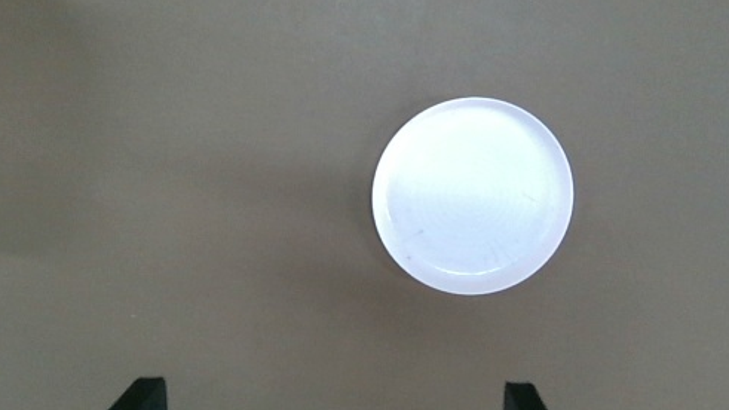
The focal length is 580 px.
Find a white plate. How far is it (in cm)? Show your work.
Pixel: (472, 184)
Endpoints: (373, 196), (572, 196)
Apparent span = 572 − 373 = 199 px
Physical span ≈ 18.2 cm
Distance = focal length × physical span ÷ apparent span = 580 × 18.2 ÷ 199 = 53.0 cm
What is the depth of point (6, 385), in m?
0.586
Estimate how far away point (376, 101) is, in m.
0.530
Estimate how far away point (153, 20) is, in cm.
52.4
